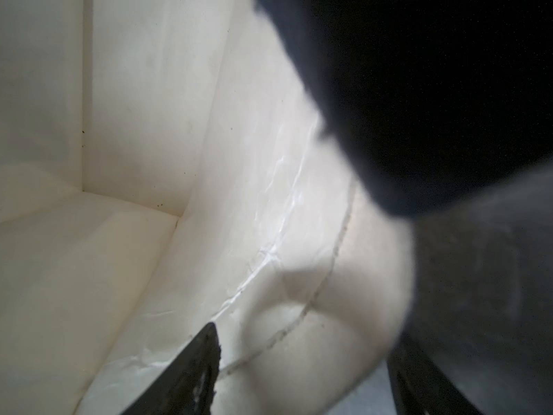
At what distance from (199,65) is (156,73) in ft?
0.124

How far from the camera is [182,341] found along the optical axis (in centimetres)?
14.3

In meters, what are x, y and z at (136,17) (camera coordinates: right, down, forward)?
(-0.108, -0.138, 0.187)

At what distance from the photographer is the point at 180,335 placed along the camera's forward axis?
5.76 inches

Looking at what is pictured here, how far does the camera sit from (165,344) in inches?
5.70

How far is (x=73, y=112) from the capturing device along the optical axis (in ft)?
0.692

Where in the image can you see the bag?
(310, 323)

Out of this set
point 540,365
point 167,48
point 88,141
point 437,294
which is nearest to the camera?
point 540,365

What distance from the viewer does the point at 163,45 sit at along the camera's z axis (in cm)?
19.7

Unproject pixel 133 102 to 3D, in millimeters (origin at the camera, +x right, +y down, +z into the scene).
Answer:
(-127, -88, 217)

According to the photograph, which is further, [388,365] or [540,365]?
[388,365]

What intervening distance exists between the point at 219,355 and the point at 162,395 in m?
0.033

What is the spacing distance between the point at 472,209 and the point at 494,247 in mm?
13

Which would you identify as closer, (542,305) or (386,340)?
(542,305)

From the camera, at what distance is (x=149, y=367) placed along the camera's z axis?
138mm

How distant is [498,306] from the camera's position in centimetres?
6.8

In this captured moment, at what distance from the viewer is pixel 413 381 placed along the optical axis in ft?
0.221

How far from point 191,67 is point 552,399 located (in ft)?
0.867
